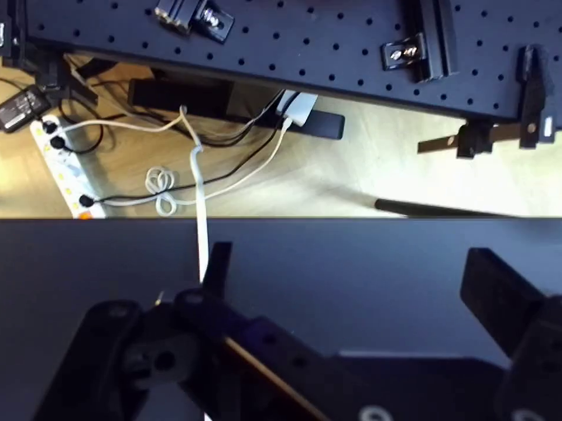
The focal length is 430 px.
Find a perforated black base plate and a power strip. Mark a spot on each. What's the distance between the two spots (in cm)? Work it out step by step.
Perforated black base plate: at (303, 44), depth ≈ 41.6 cm
Power strip: at (64, 162), depth ≈ 119.9 cm
Difference in the image plane ≈ 61.0 cm
Depth difference = 119.9 − 41.6 = 78.3 cm
Distance = √(difference in the image plane² + depth difference²) = √(61.0² + 78.3²) = 99.3 cm
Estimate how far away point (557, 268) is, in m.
0.557
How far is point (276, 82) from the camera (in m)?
0.429
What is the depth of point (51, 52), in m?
0.428
